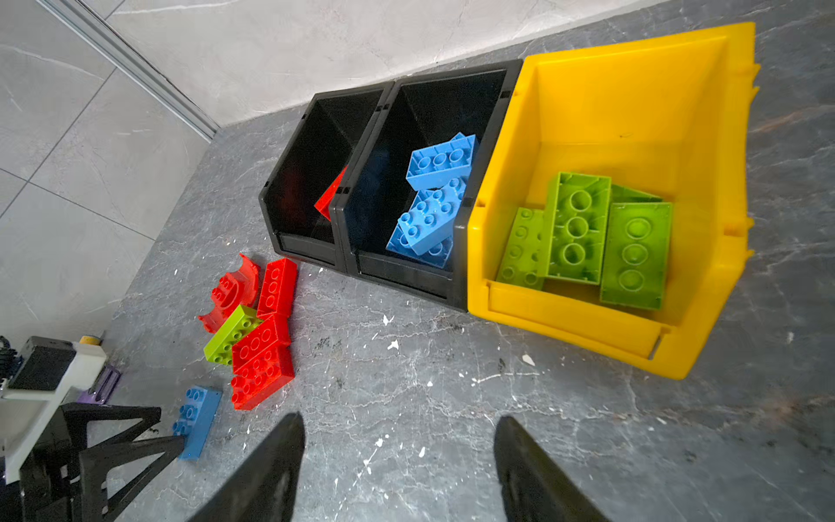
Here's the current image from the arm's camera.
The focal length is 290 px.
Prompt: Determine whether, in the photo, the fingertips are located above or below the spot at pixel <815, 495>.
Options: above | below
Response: above

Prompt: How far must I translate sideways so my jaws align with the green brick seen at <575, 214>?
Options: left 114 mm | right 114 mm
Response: right 114 mm

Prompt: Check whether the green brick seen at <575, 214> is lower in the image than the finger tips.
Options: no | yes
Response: no

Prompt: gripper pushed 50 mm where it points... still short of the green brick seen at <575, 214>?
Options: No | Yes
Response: Yes

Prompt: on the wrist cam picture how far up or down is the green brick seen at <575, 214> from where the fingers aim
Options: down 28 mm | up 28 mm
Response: up 28 mm

